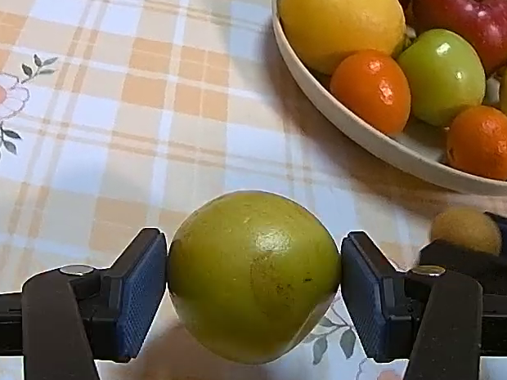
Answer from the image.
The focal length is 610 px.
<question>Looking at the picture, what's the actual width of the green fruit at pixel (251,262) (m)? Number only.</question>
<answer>0.040</answer>
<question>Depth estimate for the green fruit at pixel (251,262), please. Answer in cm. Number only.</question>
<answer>13.5</answer>
